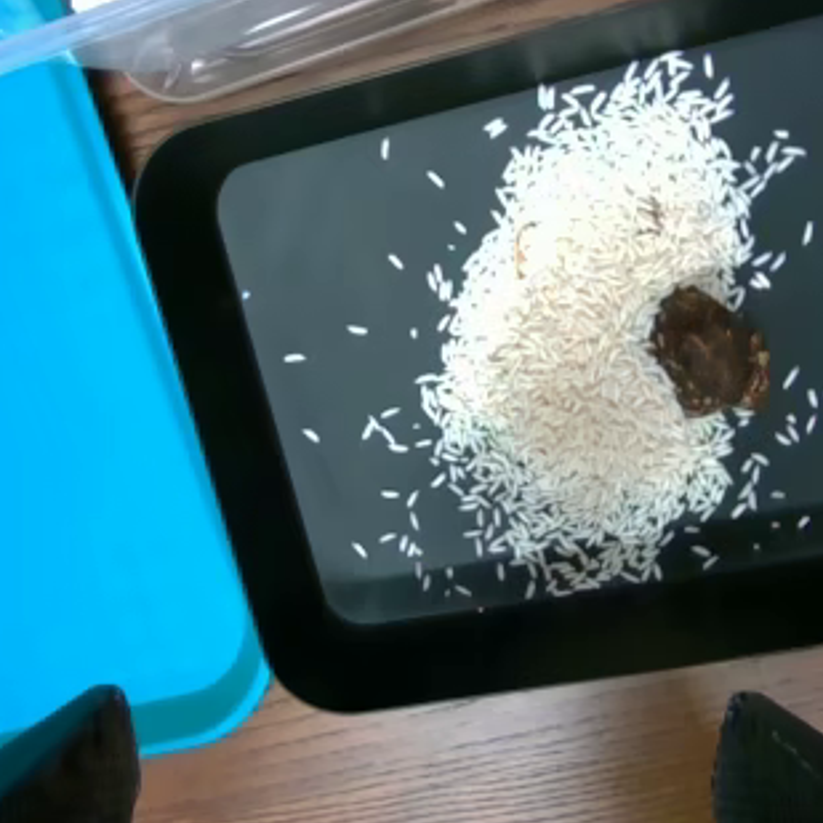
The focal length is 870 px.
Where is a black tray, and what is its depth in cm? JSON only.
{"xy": [379, 645], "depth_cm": 30.9}
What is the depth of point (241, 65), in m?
0.266
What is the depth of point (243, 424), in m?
0.287
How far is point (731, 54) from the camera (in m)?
0.251
